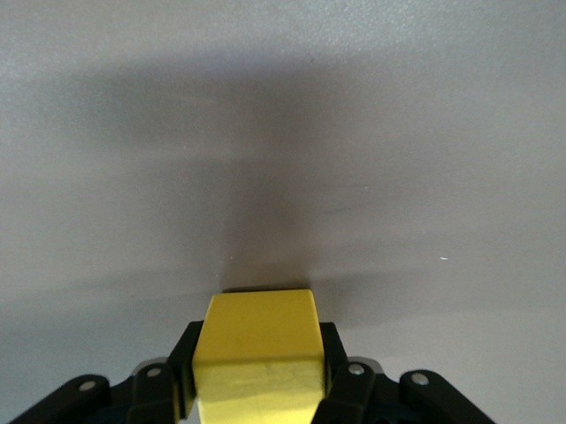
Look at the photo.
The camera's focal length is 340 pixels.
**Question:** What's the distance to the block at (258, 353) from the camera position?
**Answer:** approx. 5.0 in

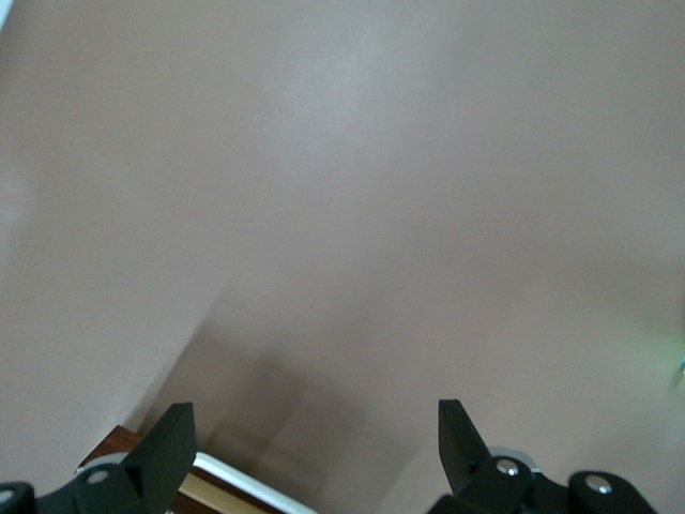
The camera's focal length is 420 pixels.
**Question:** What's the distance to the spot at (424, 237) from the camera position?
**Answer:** approx. 21.5 in

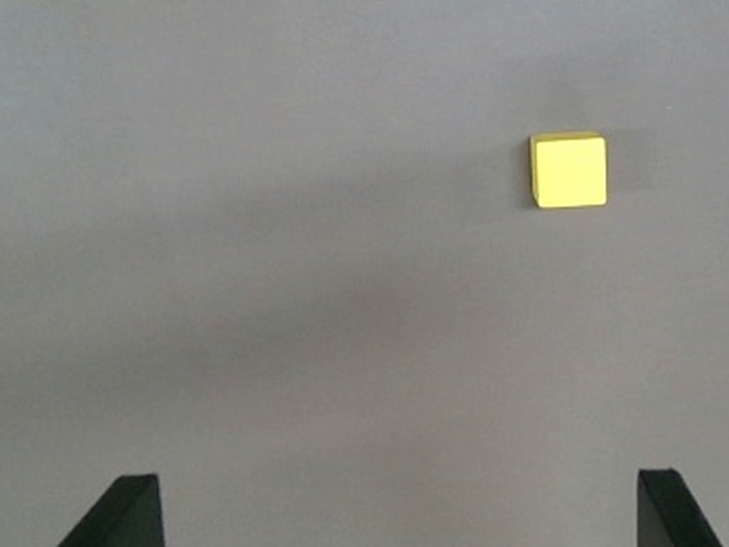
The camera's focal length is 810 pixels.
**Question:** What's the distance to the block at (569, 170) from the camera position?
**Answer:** approx. 22.5 in

